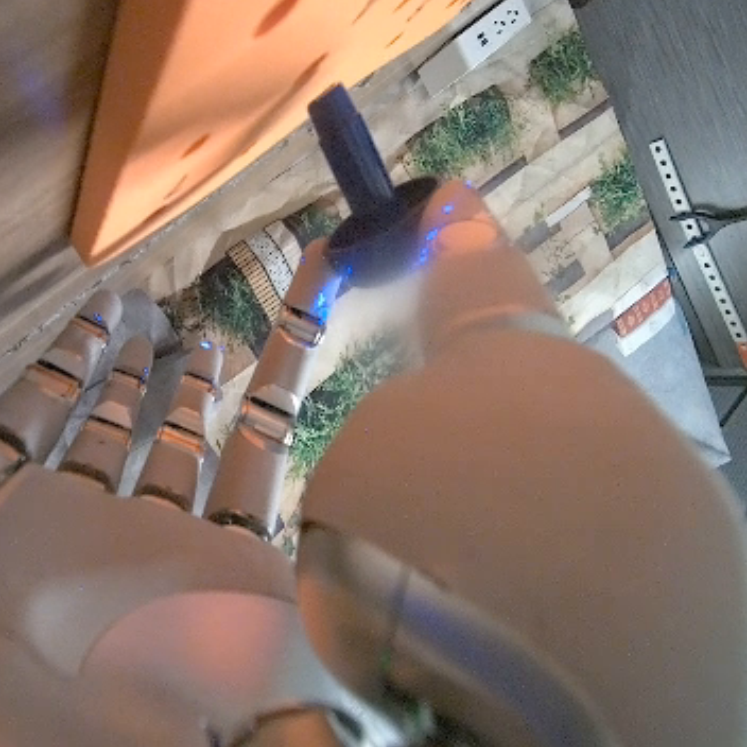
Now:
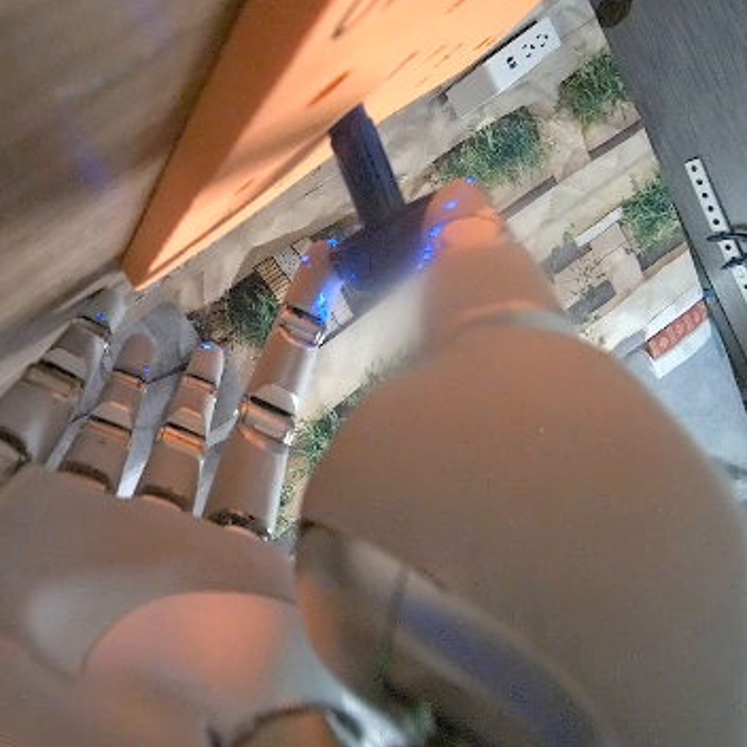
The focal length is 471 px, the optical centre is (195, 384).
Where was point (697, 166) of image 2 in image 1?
[661, 147]
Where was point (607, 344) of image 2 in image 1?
[577, 324]
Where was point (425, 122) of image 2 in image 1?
[397, 100]
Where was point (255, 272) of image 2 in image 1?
[227, 257]
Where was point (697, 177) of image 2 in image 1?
[660, 157]
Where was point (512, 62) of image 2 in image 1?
[483, 39]
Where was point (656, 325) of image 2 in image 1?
[623, 304]
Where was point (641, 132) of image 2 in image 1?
[609, 111]
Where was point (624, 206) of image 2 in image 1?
[593, 186]
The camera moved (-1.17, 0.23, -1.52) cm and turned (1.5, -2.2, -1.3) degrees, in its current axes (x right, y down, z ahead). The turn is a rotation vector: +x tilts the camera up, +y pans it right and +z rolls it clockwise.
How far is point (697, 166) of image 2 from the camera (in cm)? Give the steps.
In image 1: (661, 147)
Lens distortion: small, but non-square pixels can throw off triangulation
Depth: about 162.9 cm
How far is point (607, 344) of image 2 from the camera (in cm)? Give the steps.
In image 1: (577, 324)
Lens distortion: small
Corrected for the turn = (577, 324) rotated by (-1.5, 2.2, 1.3) degrees = (608, 344)
Parallax in x = 608 - 607 = 1 px, too small to triangulate
Depth: about 78.0 cm
